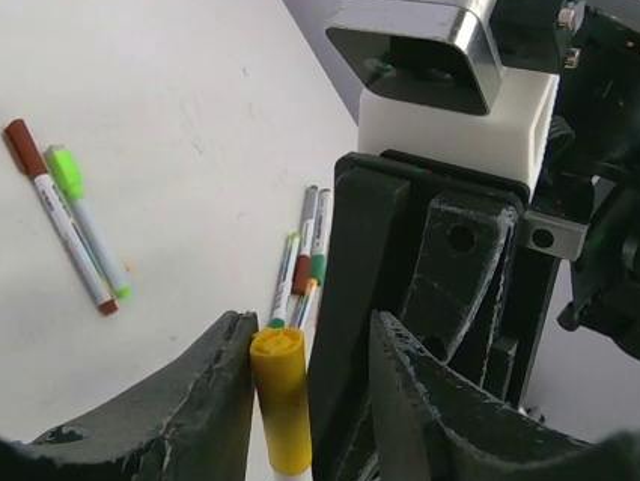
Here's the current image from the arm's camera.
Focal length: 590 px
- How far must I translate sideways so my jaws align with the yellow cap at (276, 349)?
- left 0.007 m
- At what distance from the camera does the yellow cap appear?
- 0.125 m
